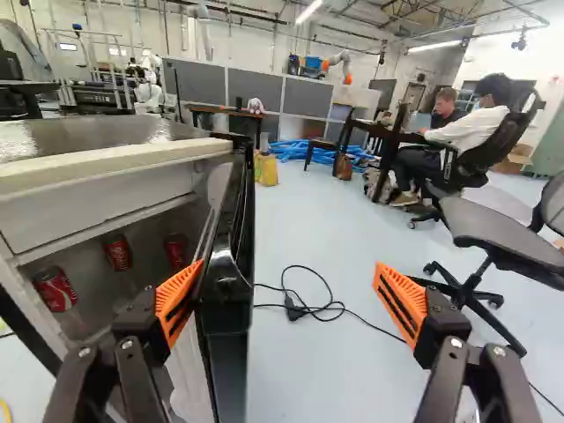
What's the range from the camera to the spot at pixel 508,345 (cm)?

98.2 cm

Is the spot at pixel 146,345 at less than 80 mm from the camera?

no

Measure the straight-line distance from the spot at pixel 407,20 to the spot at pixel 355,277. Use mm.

7933 mm

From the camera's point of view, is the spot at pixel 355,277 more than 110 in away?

no

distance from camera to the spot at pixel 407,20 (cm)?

571.2 cm

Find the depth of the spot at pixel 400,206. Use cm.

241.1 cm

